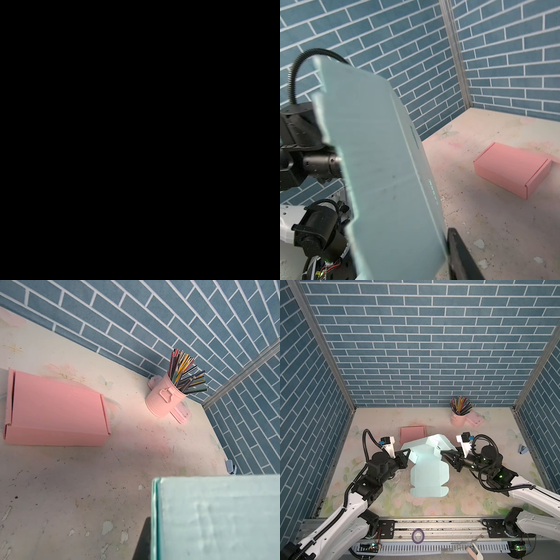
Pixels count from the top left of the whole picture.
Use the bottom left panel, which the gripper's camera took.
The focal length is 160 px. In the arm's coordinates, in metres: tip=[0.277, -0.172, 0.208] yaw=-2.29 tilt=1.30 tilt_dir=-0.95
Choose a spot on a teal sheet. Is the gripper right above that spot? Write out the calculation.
Teal sheet: pixel (266, 517)
Spot straight below the gripper: (156, 523)
Error right in the image ≈ 0.006 m
Error up in the image ≈ -0.010 m (measured parallel to the ground, though from here the point appears above the landing spot)
Image right, in the arm's axes = (cos(yaw), sin(yaw)) = (cos(-2.29), sin(-2.29)) = (-0.659, -0.752)
Image up, in the arm's axes = (-sin(yaw), cos(yaw)) = (0.752, -0.659)
Move = error right × image right + error up × image up = 0.006 × (-0.659, -0.752) + (-0.010) × (0.752, -0.659) = (-0.011, 0.002) m
Target = tip + move = (0.277, -0.172) + (-0.011, 0.002) = (0.266, -0.170) m
Length of the move = √((-0.011)² + 0.002²) = 0.011 m
Lined up (within 0.02 m)? 0.011 < 0.02, so yes
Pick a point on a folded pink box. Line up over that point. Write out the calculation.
Folded pink box: pixel (55, 415)
Spot straight below the gripper: (156, 523)
Error right in the image ≈ -0.082 m
Error up in the image ≈ 0.171 m
Image right, in the arm's axes = (cos(yaw), sin(yaw)) = (cos(-2.29), sin(-2.29)) = (-0.659, -0.752)
Image up, in the arm's axes = (-sin(yaw), cos(yaw)) = (0.752, -0.659)
Move = error right × image right + error up × image up = -0.082 × (-0.659, -0.752) + 0.171 × (0.752, -0.659) = (0.183, -0.051) m
Target = tip + move = (0.277, -0.172) + (0.183, -0.051) = (0.460, -0.223) m
Length of the move = √(0.183² + (-0.051)²) = 0.190 m
Lined up already (within 0.02 m)? 0.190 ≥ 0.02, so no
